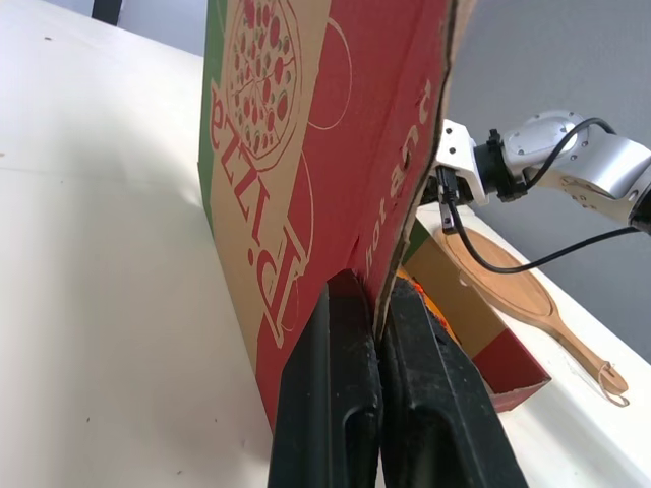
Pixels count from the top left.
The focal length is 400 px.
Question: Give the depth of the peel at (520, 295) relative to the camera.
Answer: Depth: 52.7 cm.

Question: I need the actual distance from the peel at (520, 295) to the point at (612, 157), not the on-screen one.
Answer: They're about 26.3 cm apart.

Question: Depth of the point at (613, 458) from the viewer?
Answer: Close to 35.0 cm.

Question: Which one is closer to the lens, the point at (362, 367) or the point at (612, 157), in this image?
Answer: The point at (362, 367) is the nearer one.

